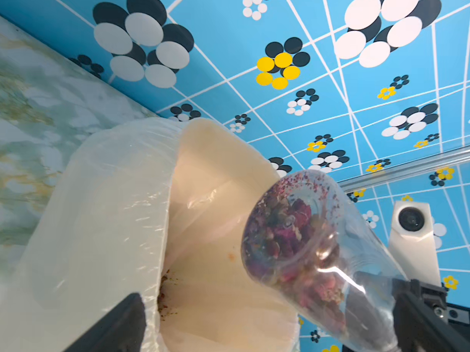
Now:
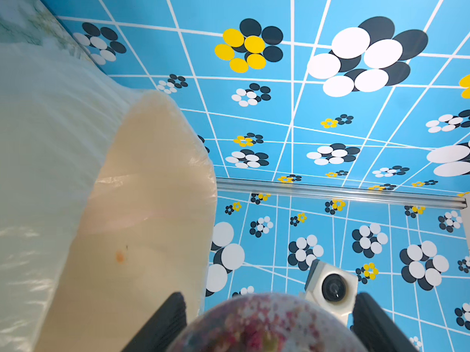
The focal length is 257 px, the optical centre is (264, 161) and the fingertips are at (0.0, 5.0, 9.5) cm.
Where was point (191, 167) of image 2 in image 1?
[255, 168]
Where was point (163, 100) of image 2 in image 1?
[208, 122]
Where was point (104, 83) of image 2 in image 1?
[168, 123]
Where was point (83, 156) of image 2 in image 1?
[160, 158]
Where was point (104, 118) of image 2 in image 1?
[168, 140]
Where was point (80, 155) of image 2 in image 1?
[160, 161]
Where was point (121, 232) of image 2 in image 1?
[226, 237]
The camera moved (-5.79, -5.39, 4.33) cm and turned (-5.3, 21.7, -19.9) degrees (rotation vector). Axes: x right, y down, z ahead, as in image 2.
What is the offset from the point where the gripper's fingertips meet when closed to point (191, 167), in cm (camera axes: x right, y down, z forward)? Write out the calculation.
In image 1: (255, 168)
Lens distortion: small
With the camera's turn undone = (255, 168) rotated by (5.3, -21.7, 19.9) degrees = (155, 122)
Disparity in y = 122 - 167 = -45 px
Pixels from centre = 122 - 161 = -39 px
Depth = (focal length · move down - pixels from centre · move ahead) / disparity = (257 · (-5.39) - (-39) · 4.33) / (-45) = (-1385.23 - (-168.87)) / (-45) = -1216.36 / (-45) = 27.0 cm
Right of the camera ≈ -7.8 cm
Down from the camera ≈ 0.5 cm
From the fingertips = (right, down, depth) - fingertips = (-7.8, 0.5, 27.0) - (0.0, 5.0, 9.5) = (-7.8, -4.5, 17.5) cm
Would the fingertips close on that exact spot? no
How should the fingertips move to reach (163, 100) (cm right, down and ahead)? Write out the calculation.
In image 1: (208, 122)
Lens distortion: small
With the camera's turn undone = (208, 122) rotated by (5.3, -21.7, 19.9) degrees = (116, 50)
Disparity in y = 50 - 100 = -50 px
Pixels from centre = 50 - 161 = -111 px
Depth = (focal length · move down - pixels from centre · move ahead) / disparity = (257 · (-5.39) - (-111) · 4.33) / (-50) = (-1385.23 - (-480.63)) / (-50) = -904.6 / (-50) = 18.1 cm
Right of the camera ≈ -7.2 cm
Down from the camera ≈ -4.1 cm
From the fingertips = (right, down, depth) - fingertips = (-7.2, -4.1, 18.1) - (0.0, 5.0, 9.5) = (-7.2, -9.1, 8.6) cm
Would the fingertips close on that exact spot? no
